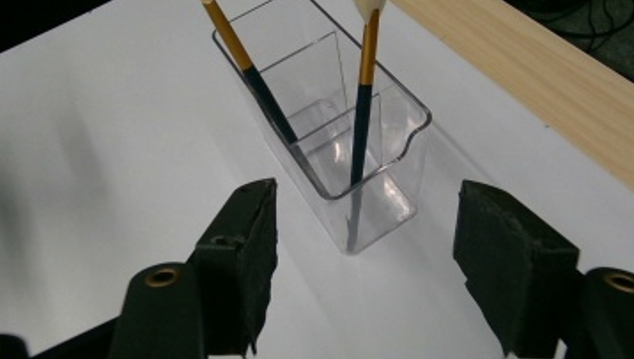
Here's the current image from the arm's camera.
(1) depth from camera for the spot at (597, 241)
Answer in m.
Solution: 0.233 meters
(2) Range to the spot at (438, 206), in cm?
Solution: 26.1 centimeters
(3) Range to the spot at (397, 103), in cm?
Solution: 19.4 centimeters
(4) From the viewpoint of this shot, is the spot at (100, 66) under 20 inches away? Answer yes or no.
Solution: yes
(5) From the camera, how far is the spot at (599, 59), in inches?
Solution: 47.5 inches
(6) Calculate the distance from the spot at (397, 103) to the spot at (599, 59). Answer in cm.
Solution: 138.4 centimeters
